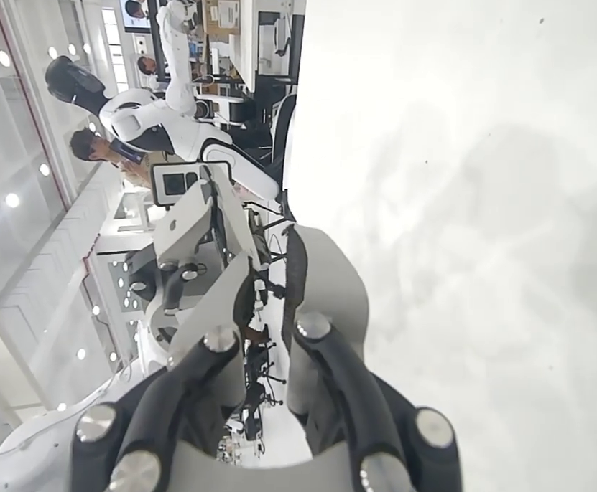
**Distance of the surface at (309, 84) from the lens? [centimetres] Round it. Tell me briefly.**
The z-distance from the camera to the surface at (309, 84) is 45 cm.

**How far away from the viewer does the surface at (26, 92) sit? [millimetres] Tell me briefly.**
The range from the camera to the surface at (26, 92) is 4439 mm.

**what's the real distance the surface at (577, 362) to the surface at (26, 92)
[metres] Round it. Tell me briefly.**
The surface at (577, 362) and the surface at (26, 92) sit about 6.32 m from each other.

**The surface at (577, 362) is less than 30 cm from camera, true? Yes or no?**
Yes.

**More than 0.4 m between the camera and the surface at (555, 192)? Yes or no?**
No.

